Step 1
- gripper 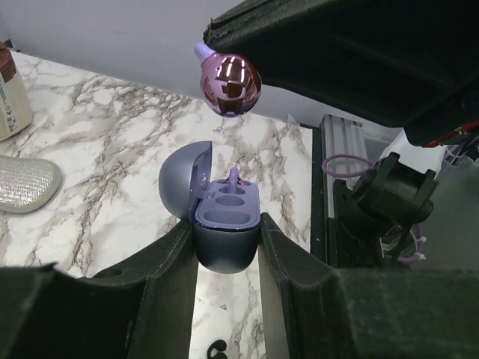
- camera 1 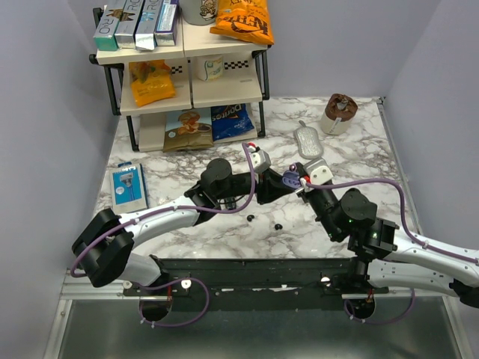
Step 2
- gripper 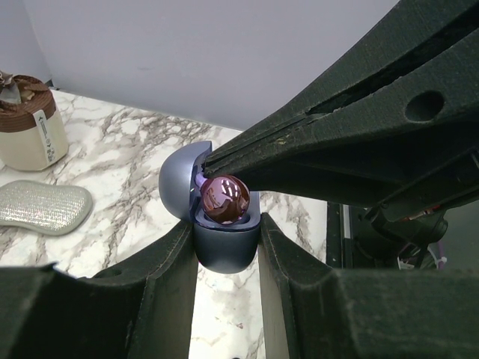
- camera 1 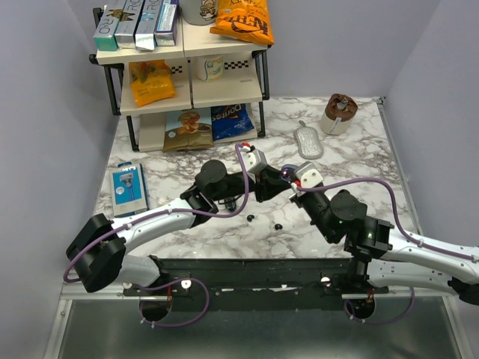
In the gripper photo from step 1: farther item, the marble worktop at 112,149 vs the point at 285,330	marble worktop at 112,149
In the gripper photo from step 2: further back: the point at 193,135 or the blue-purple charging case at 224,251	point at 193,135
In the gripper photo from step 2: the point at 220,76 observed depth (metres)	0.65
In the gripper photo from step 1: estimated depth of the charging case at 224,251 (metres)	0.11
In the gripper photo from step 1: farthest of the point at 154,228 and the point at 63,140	point at 63,140
